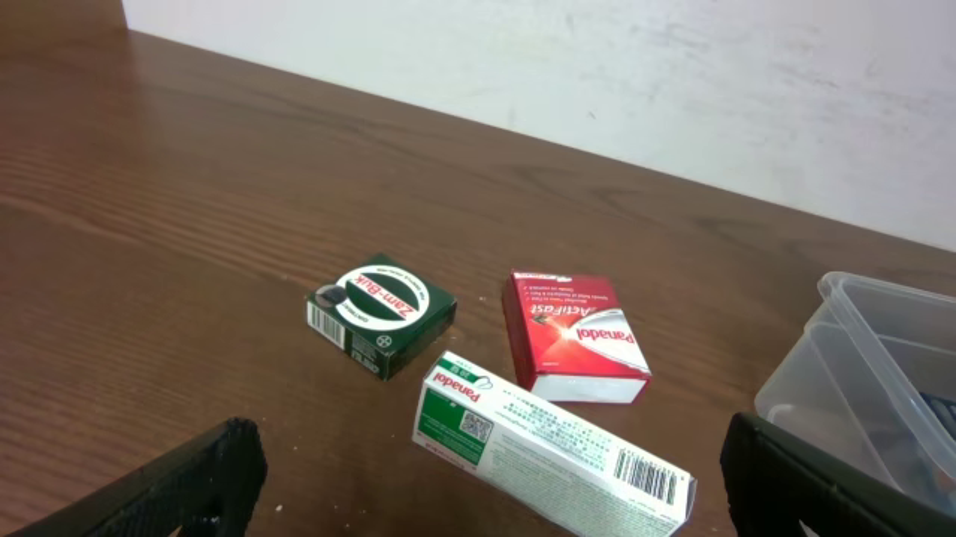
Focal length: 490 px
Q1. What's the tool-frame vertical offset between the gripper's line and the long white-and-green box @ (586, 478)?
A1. A correction of 9.3 cm down.

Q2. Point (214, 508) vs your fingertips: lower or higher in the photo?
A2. Point (214, 508) is lower in the photo.

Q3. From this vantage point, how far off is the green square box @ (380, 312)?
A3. Its depth is about 27.9 cm.

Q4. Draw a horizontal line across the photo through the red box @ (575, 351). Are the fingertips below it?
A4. Yes.

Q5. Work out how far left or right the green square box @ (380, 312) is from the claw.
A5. Should be 5.8 cm to the left.

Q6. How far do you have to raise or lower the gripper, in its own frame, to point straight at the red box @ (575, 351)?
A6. It's 9.4 cm down.

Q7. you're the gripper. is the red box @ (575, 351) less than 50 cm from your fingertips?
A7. Yes.

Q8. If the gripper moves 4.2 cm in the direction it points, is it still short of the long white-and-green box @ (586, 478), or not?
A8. Yes.

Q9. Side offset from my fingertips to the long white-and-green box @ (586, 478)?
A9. Roughly 4.4 cm to the right.

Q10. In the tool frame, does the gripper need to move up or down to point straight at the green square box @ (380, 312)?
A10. Move down.

